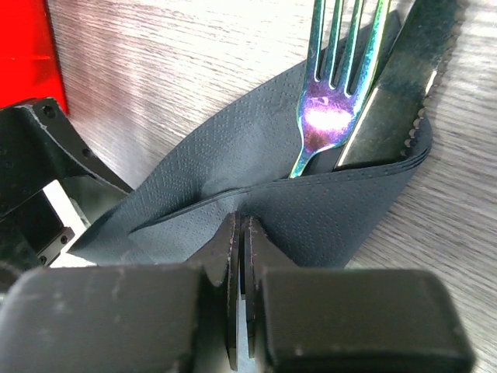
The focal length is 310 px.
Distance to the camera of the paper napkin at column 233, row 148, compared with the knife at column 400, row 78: farther.
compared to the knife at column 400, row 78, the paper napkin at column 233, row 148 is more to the left in this shot.
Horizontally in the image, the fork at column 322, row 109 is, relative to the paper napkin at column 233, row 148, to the right.
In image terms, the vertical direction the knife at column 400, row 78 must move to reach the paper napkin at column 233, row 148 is down.
